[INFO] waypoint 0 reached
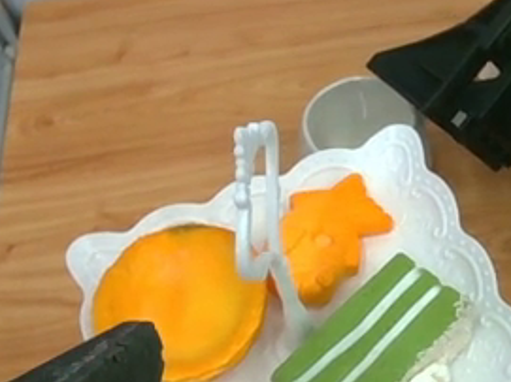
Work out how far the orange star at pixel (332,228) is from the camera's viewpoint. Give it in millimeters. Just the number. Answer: 302
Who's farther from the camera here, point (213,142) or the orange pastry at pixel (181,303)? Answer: point (213,142)
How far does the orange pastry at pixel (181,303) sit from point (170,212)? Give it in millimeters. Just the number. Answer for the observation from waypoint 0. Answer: 53
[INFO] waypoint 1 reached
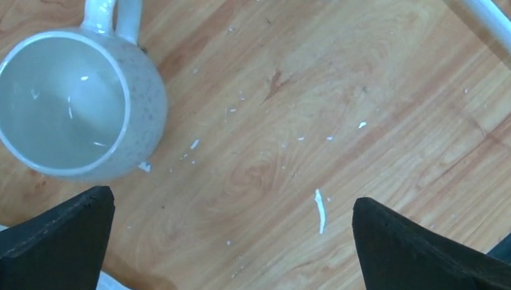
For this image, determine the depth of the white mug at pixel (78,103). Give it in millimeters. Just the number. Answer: 298
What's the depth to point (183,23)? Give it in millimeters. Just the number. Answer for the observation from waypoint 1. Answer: 307
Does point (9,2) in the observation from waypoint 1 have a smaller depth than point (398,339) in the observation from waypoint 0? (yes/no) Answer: No
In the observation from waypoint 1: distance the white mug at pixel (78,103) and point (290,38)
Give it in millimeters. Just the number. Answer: 163
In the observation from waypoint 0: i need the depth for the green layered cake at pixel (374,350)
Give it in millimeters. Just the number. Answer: 254
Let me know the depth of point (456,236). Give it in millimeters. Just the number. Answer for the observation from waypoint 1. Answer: 322
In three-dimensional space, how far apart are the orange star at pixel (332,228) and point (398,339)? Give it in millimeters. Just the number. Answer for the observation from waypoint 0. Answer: 60
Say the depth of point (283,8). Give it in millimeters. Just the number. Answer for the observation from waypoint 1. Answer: 309
